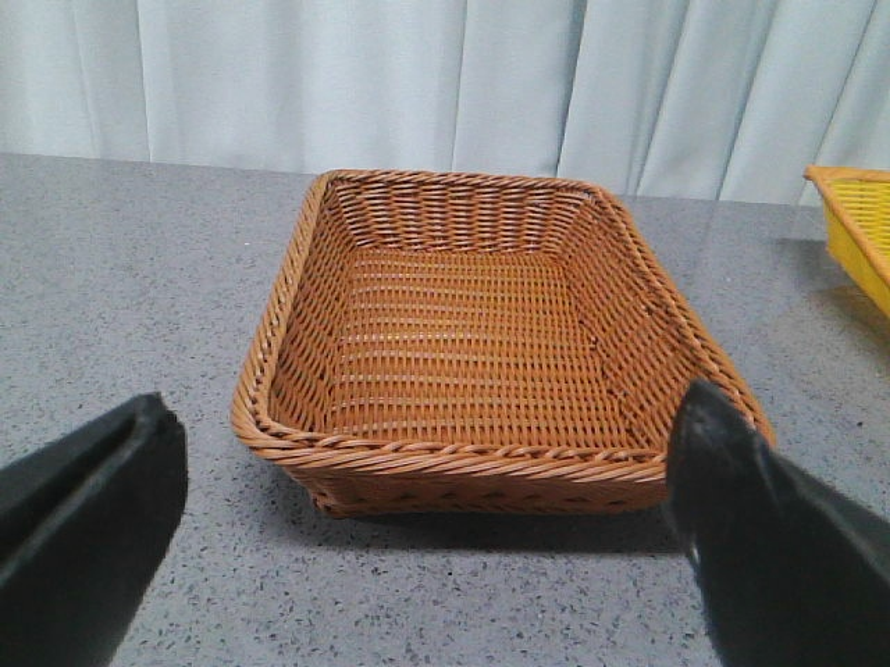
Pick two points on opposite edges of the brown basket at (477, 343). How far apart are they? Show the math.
Real span ≈ 24.1 cm
Opposite edges: (252, 345), (709, 337)
Span in pixels = √((709 − 252)² + (345 − 337)²) = 457 px
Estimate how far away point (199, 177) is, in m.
0.697
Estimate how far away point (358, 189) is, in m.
0.550
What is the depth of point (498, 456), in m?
0.277
